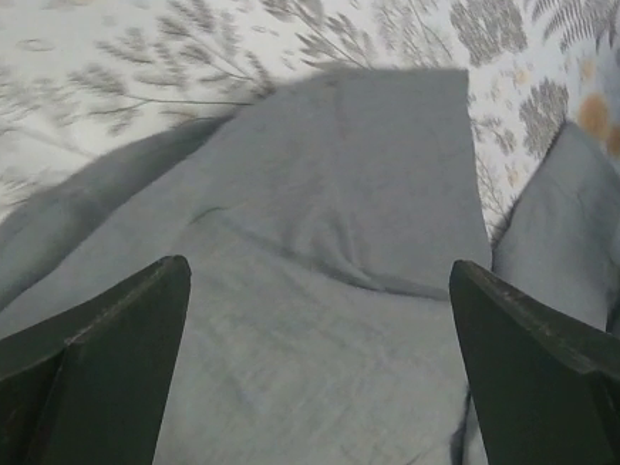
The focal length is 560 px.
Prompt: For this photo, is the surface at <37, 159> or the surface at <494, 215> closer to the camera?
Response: surface at <37, 159>

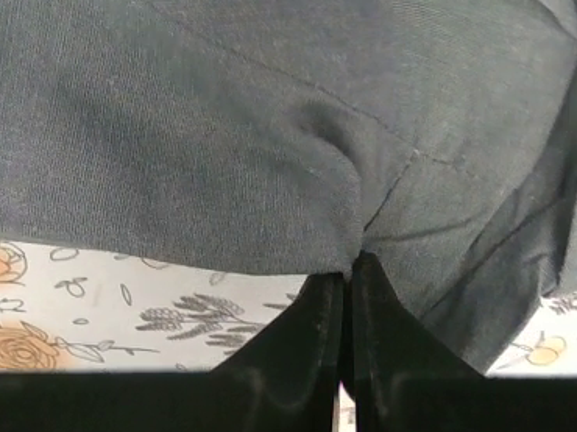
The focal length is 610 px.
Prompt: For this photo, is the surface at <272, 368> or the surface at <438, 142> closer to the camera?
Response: surface at <272, 368>

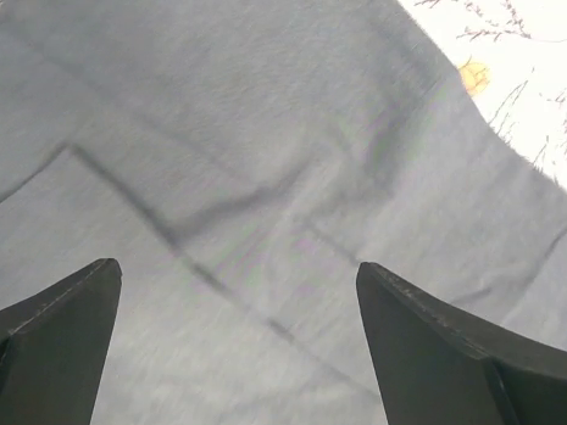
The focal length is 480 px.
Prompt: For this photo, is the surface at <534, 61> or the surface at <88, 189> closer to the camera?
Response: surface at <88, 189>

